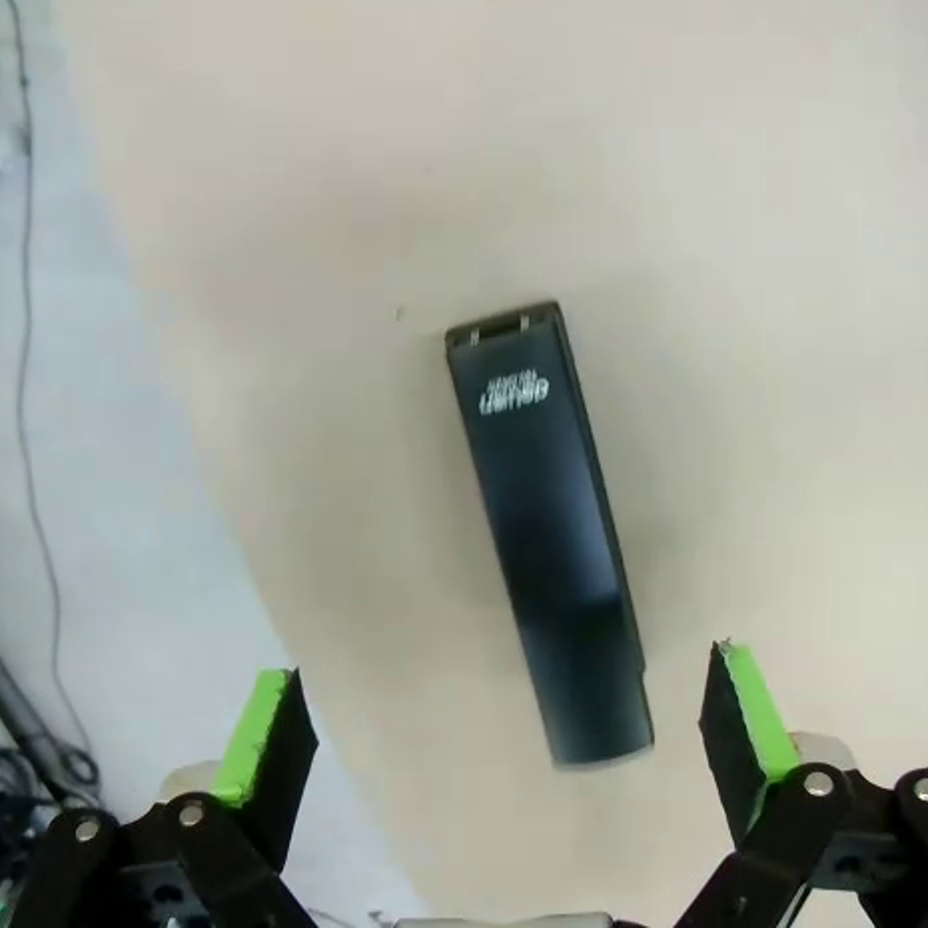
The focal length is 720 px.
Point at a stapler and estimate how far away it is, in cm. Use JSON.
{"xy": [545, 539], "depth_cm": 17.0}
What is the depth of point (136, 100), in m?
0.19
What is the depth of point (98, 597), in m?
1.36
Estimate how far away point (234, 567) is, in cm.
129.7
